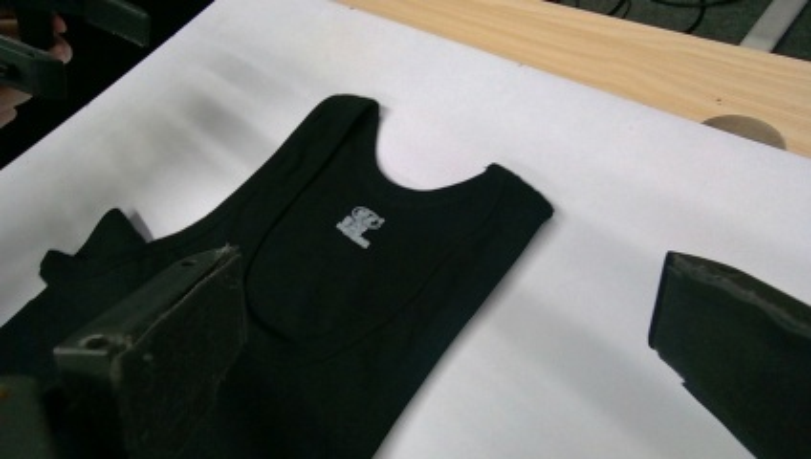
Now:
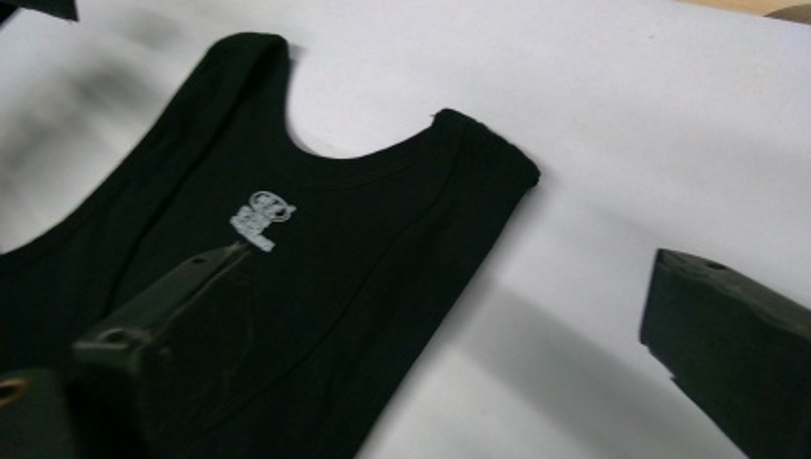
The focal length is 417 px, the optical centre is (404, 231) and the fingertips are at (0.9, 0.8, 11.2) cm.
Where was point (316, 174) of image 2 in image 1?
[400, 198]
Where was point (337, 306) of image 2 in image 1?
[415, 286]
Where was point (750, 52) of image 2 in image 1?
[691, 145]
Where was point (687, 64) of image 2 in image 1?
[652, 148]
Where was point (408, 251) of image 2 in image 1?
[464, 253]
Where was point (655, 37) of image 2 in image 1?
[632, 128]
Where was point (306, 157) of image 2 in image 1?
[393, 186]
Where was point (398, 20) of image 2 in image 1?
[459, 96]
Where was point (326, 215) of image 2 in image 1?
[406, 226]
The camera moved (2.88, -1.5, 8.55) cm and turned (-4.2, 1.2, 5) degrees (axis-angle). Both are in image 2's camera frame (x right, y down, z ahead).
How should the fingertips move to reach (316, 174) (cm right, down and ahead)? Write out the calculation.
Match in image 1: (400, 198)
Lens distortion: small
With the camera's turn undone = (400, 198) rotated by (4.2, -1.2, -5) degrees = (387, 168)
Shift in x = 387 - 316 = 71 px
Pixels from centre = 387 - 404 = -17 px
Depth = (focal length × move right - pixels from centre × move ahead) / shift = (417 × 2.88 - (-17) × 8.55) / 71 = (1200.96 - (-145.35)) / 71 = 1346.31 / 71 = 19.0 cm
Right of the camera = (x - centre x) × depth / focal length = (316 - 404) × 19.0 / 417 = -4.0 cm
Down from the camera = (y - centre y) × depth / focal length = (174 - 231) × 19.0 / 417 = -2.6 cm
From the fingertips = (right, down, depth) - fingertips = (-4.0, -2.6, 19.0) - (0.9, 0.8, 11.2) = (-4.9, -3.4, 7.8) cm
Between the fingers? no
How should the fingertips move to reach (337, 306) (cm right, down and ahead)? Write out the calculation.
Match in image 1: (415, 286)
Lens distortion: small
With the camera's turn undone = (415, 286) rotated by (4.2, -1.2, -5) degrees = (410, 254)
Shift in x = 410 - 337 = 73 px
Pixels from centre = 410 - 404 = 6 px
Depth = (focal length × move right - pixels from centre × move ahead) / shift = (417 × 2.88 - 6 × 8.55) / 73 = (1200.96 - 51.3) / 73 = 1149.66 / 73 = 15.7 cm
Right of the camera = (x - centre x) × depth / focal length = (337 - 404) × 15.7 / 417 = -2.5 cm
Down from the camera = (y - centre y) × depth / focal length = (306 - 231) × 15.7 / 417 = 2.8 cm
From the fingertips = (right, down, depth) - fingertips = (-2.5, 2.8, 15.7) - (0.9, 0.8, 11.2) = (-3.4, 2.0, 4.5) cm
Between the fingers? no
